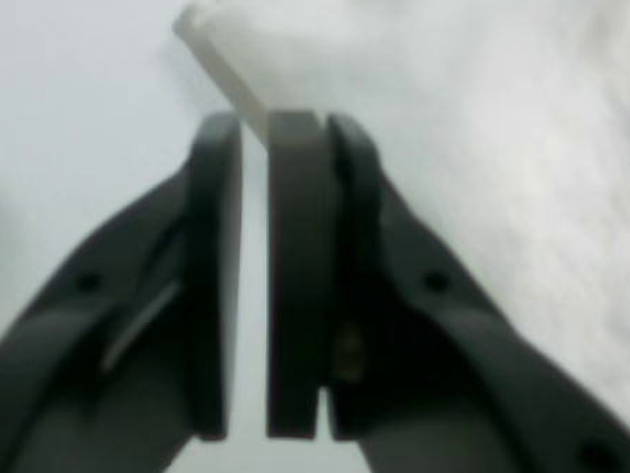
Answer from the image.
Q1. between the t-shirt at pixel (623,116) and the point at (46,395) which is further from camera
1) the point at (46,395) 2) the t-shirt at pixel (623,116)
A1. 2

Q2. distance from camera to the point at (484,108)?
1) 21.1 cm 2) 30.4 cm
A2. 1

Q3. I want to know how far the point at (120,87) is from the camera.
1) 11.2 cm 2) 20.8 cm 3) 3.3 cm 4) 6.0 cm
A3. 2

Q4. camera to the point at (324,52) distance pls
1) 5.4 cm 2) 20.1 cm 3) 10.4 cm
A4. 2

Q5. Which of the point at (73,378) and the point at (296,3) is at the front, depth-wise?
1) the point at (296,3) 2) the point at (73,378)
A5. 2

